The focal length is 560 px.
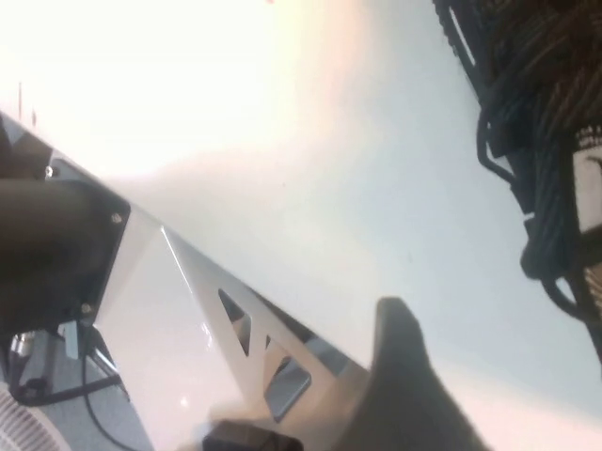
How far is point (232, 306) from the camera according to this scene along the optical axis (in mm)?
349

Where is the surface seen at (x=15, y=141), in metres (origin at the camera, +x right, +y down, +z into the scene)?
(-0.209, -0.068, 0.429)

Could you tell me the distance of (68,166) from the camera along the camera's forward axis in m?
0.402

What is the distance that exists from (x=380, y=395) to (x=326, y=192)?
21.8 cm

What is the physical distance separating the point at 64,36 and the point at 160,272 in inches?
7.08

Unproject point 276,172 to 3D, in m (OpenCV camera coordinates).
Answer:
(-0.009, -0.033, 0.311)

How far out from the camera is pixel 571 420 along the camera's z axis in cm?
24.2

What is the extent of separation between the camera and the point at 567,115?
177 millimetres

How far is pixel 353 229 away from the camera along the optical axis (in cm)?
28.8

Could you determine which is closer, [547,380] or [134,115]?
[547,380]

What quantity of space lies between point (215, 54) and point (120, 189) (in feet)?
0.376

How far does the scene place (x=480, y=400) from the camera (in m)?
0.262

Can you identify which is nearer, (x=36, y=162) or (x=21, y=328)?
(x=21, y=328)

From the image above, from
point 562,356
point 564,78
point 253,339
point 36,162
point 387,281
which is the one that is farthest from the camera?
point 36,162

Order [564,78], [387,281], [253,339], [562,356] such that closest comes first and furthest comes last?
[564,78] < [562,356] < [387,281] < [253,339]

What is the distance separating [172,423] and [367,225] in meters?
0.192

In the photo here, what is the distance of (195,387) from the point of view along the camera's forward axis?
0.355m

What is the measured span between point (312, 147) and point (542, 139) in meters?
0.133

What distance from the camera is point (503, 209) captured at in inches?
9.78

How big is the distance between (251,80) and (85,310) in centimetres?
18.0

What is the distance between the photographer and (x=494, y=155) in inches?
9.15

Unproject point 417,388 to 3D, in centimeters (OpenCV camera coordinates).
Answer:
(1.8, 2.2, 8.1)
